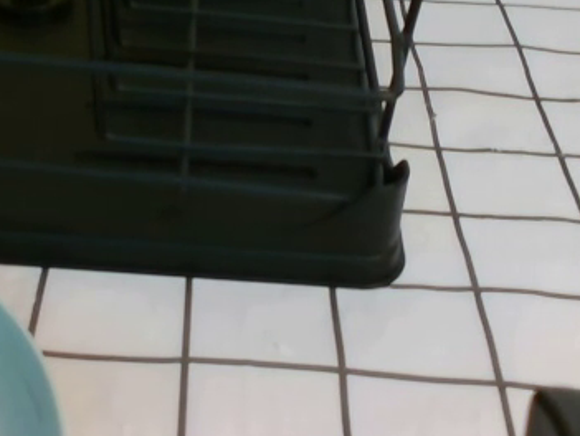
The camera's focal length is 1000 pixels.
Can you tell if the point at (280, 66) is closer to the camera than the point at (357, 420)?
a: No
b: Yes

a

What's the distance to the point at (86, 357) from the camera position?
a: 458 mm
b: 295 mm
c: 710 mm
d: 1100 mm

b

In this picture, how far from the camera is the point at (162, 103)?
a: 369 mm
b: 182 mm
c: 89 mm

a

Along the viewing direction, how far away is the point at (210, 364)?
a: 300 mm
b: 69 mm
c: 626 mm
d: 144 mm

a

Measure the straight-line distance from the point at (162, 103) to the point at (329, 385).
a: 129 mm
b: 254 mm
c: 33 mm
d: 66 mm

a

